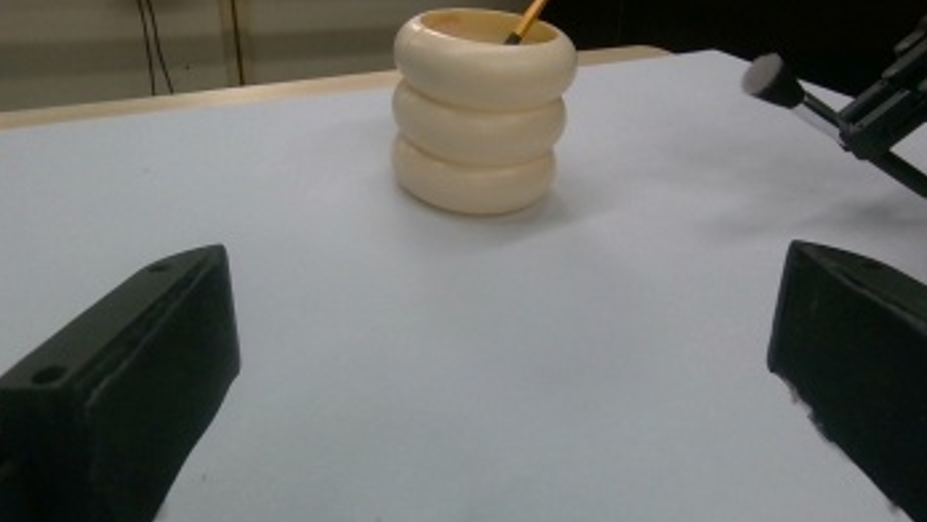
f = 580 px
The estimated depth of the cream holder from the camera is twenty-nine centimetres.
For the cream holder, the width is ten centimetres.
